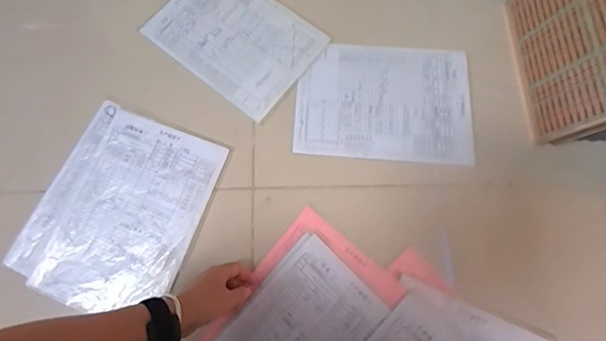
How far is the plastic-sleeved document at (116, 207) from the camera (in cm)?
60.4
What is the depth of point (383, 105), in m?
0.651
